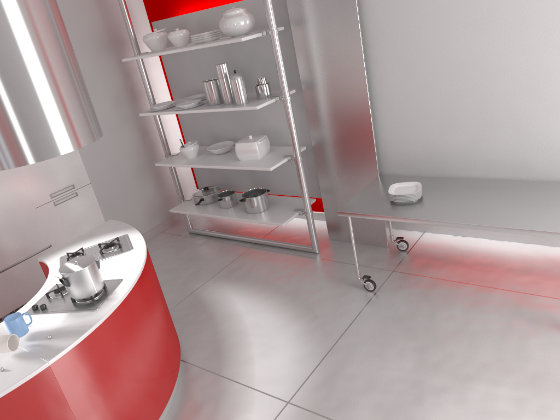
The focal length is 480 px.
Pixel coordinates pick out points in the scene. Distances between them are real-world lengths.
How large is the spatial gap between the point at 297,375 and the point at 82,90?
2.06m

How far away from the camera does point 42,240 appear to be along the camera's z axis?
4.52 m

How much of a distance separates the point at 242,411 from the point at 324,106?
2411 millimetres

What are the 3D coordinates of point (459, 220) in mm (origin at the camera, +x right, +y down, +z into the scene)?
(1111, 63, 3008)

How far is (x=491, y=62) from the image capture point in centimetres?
318

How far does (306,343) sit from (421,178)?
1533mm

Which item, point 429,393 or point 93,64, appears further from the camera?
point 93,64

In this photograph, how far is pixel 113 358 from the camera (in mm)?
2465

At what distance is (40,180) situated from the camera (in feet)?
14.6

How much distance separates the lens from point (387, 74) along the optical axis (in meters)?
3.64

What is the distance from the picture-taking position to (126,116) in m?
5.14

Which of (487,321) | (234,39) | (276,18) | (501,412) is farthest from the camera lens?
(276,18)

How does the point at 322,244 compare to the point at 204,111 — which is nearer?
the point at 204,111

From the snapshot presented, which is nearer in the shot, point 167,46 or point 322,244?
point 322,244

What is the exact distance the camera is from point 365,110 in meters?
3.79

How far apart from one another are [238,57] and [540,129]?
8.35ft

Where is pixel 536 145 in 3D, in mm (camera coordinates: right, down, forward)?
(1715, -434, 3246)

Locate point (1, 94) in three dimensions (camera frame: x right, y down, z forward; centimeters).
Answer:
(-126, -52, 220)

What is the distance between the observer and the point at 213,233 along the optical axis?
5.15 meters

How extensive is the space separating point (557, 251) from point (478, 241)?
574 mm

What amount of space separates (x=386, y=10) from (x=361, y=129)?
898 mm

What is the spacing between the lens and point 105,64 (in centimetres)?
489

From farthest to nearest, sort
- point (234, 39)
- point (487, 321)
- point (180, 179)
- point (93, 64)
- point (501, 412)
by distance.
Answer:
point (180, 179) > point (93, 64) > point (234, 39) > point (487, 321) > point (501, 412)
